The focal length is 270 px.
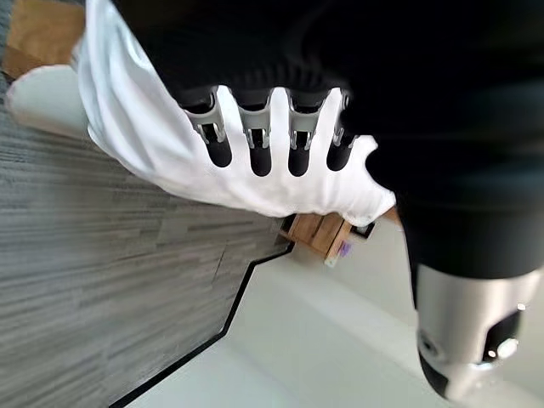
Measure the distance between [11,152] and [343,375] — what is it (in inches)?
63.48

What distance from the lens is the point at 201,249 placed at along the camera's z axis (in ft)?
3.958

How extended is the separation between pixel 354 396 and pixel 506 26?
1734mm

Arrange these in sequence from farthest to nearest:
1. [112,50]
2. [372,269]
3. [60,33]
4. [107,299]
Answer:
1. [372,269]
2. [107,299]
3. [60,33]
4. [112,50]

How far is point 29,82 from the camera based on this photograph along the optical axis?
0.334m

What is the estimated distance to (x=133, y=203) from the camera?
0.843m

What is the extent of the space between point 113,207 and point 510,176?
0.913 meters

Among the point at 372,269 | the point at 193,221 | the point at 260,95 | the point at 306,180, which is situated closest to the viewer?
the point at 260,95

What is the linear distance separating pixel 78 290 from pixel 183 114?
2.783 ft

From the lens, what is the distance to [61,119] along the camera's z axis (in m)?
0.346

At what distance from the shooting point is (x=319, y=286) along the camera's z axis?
5.721ft

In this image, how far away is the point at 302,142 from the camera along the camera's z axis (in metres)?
0.156

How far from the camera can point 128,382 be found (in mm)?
1221

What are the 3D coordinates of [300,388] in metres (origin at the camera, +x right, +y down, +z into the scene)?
(0.132, 0.994, 1.564)

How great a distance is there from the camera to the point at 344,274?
1875 mm

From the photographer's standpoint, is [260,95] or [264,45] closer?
[264,45]

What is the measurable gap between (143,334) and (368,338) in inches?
42.74

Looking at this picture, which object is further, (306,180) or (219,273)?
(219,273)

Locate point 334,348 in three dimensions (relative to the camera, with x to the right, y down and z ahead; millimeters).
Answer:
(309, 704, 1458)

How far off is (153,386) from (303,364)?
2.604 ft

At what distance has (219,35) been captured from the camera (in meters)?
0.065

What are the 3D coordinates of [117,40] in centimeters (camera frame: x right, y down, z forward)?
(-14.0, -15.7, 23.4)
